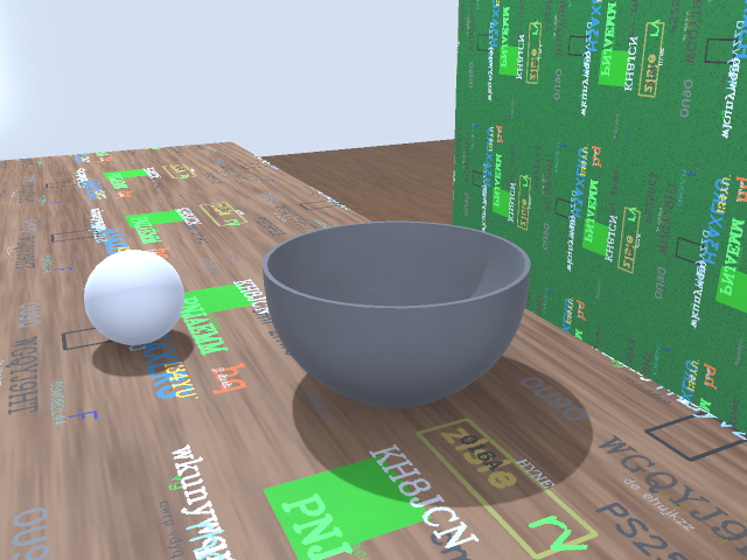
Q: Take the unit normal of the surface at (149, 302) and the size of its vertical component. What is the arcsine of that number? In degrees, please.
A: 12
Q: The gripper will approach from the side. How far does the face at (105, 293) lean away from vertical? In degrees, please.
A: 26
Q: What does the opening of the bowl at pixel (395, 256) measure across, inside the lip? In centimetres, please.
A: 9.8
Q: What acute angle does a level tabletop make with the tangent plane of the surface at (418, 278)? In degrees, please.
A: 70
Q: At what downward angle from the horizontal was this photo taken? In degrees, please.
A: 21
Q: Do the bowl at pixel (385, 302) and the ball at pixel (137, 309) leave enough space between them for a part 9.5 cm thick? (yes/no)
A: No.
